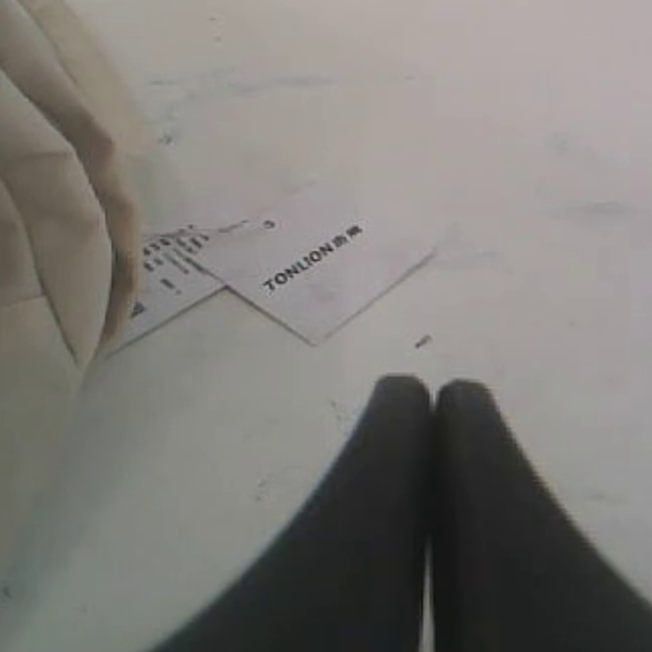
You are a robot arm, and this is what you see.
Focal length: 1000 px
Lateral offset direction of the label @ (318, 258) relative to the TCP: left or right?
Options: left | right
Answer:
left
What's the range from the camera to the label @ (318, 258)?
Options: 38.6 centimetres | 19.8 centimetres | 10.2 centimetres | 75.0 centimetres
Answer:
38.6 centimetres
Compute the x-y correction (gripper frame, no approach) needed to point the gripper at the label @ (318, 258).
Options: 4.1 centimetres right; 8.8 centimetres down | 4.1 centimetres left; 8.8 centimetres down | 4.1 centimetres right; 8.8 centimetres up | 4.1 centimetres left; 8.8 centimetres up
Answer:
4.1 centimetres left; 8.8 centimetres down
